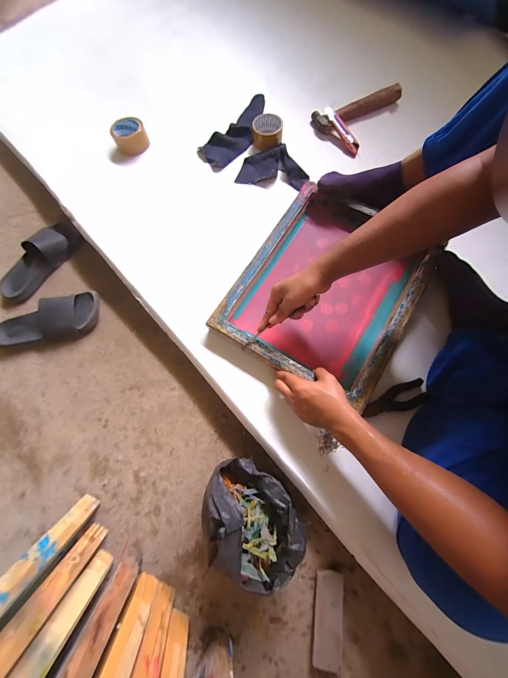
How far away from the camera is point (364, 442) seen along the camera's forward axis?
36.5 centimetres

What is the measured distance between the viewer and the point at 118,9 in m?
0.740

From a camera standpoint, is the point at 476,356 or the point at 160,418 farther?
the point at 160,418

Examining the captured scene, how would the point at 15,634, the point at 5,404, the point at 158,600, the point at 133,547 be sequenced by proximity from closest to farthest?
the point at 15,634
the point at 158,600
the point at 133,547
the point at 5,404

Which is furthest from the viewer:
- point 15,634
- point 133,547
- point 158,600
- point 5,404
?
point 5,404

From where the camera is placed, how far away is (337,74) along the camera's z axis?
760mm

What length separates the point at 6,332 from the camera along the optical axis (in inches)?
23.72

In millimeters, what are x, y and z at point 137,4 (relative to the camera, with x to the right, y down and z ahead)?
(-367, -1049, 742)

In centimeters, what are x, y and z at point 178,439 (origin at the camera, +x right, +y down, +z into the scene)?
(-17.4, 23.4, 55.0)

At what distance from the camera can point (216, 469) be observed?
1.380 feet

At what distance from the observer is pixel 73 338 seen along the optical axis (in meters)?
0.620

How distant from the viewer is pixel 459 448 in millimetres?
361

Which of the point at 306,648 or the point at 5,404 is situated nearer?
the point at 306,648

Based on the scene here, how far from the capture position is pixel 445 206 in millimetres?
326

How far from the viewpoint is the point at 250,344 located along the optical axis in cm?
49.0

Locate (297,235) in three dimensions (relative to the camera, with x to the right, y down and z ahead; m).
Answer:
(0.110, -0.263, 0.602)

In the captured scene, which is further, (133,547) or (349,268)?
(133,547)

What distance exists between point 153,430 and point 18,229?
768mm

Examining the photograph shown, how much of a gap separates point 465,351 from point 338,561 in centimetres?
47.1

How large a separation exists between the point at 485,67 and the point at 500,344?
0.948m

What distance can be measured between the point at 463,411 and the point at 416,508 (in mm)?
198

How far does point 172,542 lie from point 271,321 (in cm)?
50.3

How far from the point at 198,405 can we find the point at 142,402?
0.135 metres
